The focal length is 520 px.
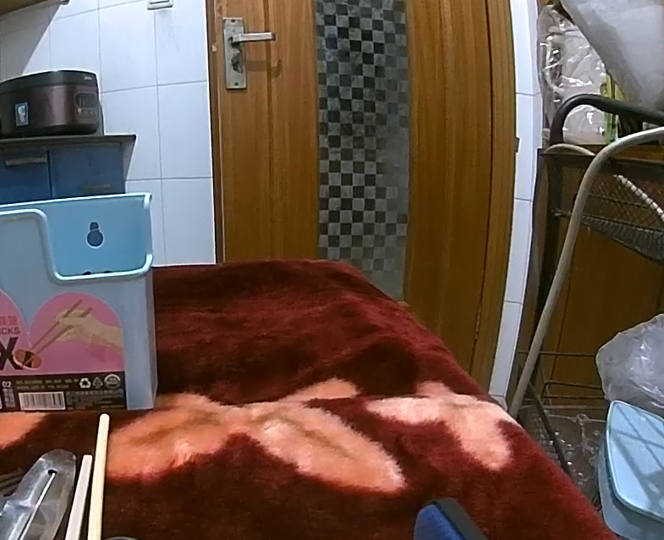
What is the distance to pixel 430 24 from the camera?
4.172 feet

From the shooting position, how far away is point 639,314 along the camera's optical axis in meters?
0.75

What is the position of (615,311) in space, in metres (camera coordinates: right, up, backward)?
(0.495, -0.047, -0.800)

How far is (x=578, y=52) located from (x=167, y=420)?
120.2 centimetres

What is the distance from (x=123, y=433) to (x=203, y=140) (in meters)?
1.38

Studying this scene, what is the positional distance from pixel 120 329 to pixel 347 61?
1.15 m

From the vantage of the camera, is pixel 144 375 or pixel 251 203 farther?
pixel 251 203

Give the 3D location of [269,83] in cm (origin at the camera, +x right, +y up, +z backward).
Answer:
(-12.8, 44.8, -118.4)

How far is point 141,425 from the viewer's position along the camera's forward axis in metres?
0.23

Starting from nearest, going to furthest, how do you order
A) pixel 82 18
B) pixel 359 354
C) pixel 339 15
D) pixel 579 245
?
pixel 359 354 → pixel 579 245 → pixel 339 15 → pixel 82 18

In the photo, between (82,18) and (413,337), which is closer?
(413,337)

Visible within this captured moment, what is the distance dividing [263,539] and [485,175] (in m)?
1.36

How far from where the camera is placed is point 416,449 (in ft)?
0.76

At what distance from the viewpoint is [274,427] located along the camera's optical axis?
0.24 metres

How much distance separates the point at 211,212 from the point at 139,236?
1.29m

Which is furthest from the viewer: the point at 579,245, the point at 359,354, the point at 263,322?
the point at 579,245

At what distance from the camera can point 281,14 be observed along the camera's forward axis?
115.5cm

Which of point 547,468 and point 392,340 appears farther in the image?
point 392,340

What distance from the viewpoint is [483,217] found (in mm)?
1422

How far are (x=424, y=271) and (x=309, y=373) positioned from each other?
3.682 ft

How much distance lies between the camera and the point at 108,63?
1457 millimetres

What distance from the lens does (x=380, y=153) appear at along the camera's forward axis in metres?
1.32

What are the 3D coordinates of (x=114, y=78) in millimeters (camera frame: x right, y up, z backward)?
(-643, 632, -1467)
